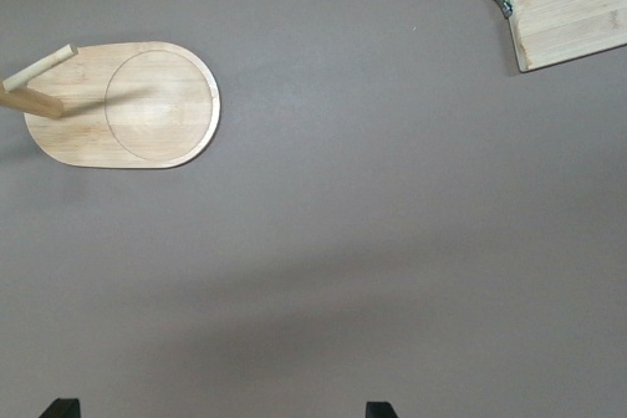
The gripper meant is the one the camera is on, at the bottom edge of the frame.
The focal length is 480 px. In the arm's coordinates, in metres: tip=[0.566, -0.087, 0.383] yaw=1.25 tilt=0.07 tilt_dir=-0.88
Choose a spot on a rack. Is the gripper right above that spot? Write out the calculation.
Rack: at (40, 98)
Spot straight below the gripper: (258, 233)
Offset right in the picture: about -0.214 m
Offset up in the picture: about 0.149 m
Picture right, in the arm's axes = (cos(yaw), sin(yaw)) = (cos(1.25), sin(1.25)) = (0.315, 0.949)
Picture up, in the arm's axes = (-sin(yaw), cos(yaw)) = (-0.949, 0.315)
Move = offset right * picture right + offset up * picture up = -0.214 * (0.315, 0.949) + 0.149 * (-0.949, 0.315) = (-0.209, -0.156) m
New position = tip + move = (0.566, -0.087) + (-0.209, -0.156) = (0.357, -0.243) m
Distance to move = sqrt((-0.209)^2 + (-0.156)^2) = 0.261 m
Lined up (within 0.02 m)? 0.261 >= 0.02, so no
